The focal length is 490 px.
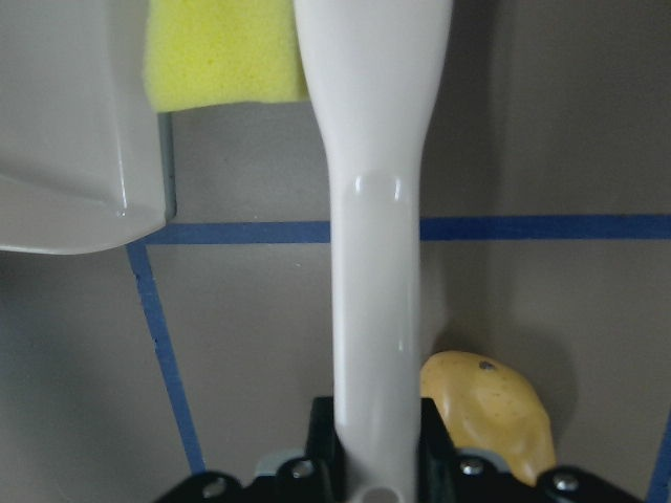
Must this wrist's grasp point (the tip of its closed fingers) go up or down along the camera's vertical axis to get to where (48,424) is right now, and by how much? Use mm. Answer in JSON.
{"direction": "down", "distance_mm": 43}

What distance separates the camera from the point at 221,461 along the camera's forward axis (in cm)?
27.3

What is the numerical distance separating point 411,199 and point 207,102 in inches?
3.28

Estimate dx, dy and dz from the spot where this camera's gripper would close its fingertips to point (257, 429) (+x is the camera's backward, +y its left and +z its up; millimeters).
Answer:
(-96, 54, -35)

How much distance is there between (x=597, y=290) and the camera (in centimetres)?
19.1

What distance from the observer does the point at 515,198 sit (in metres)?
0.181

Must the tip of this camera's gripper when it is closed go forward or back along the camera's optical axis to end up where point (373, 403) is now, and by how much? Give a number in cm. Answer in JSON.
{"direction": "back", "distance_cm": 3.5}

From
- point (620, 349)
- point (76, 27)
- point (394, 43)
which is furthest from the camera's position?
point (620, 349)

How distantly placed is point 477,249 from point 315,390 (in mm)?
106

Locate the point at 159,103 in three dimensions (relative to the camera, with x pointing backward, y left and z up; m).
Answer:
(-0.174, 0.063, 0.054)

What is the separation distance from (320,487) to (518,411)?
0.321 ft

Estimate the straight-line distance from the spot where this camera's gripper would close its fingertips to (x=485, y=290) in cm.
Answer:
7.6

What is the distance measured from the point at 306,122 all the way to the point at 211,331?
0.112m

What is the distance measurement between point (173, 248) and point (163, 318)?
0.040 metres

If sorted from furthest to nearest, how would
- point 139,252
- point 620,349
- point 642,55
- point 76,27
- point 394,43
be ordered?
1. point 139,252
2. point 620,349
3. point 76,27
4. point 642,55
5. point 394,43

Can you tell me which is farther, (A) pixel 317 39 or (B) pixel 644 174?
(B) pixel 644 174

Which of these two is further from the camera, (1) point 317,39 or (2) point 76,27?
(2) point 76,27

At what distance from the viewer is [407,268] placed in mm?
124

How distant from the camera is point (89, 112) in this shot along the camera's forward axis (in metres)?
0.189

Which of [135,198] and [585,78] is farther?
[135,198]

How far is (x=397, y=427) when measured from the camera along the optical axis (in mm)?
127

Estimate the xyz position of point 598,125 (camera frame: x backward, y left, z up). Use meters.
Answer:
(-0.166, -0.089, 0.044)

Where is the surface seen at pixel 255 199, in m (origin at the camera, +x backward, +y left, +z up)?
(-0.199, 0.033, 0.022)

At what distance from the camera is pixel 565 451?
0.749 feet

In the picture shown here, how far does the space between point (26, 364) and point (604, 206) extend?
11.53 inches

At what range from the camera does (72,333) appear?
25.0cm

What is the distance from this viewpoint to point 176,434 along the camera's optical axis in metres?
0.270
